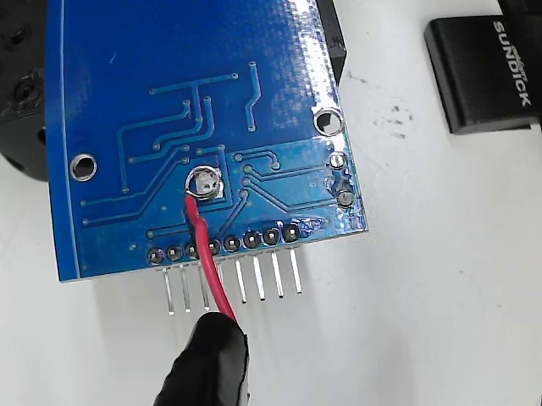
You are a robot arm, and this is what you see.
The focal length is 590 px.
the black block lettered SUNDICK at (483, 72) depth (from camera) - 0.24 metres
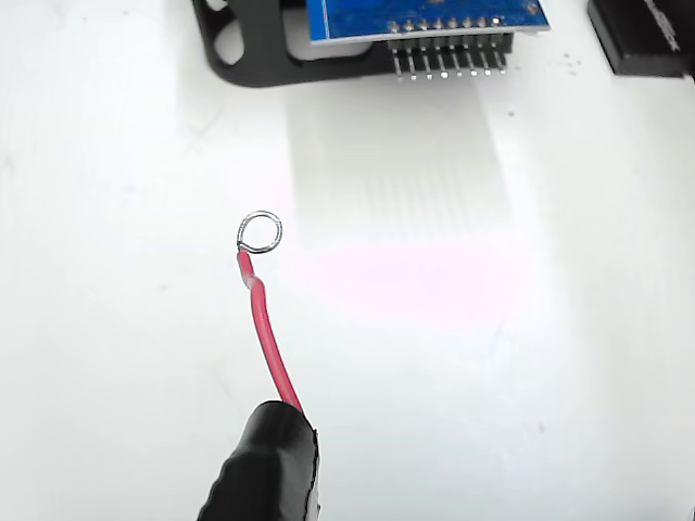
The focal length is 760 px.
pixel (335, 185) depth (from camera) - 0.32 metres
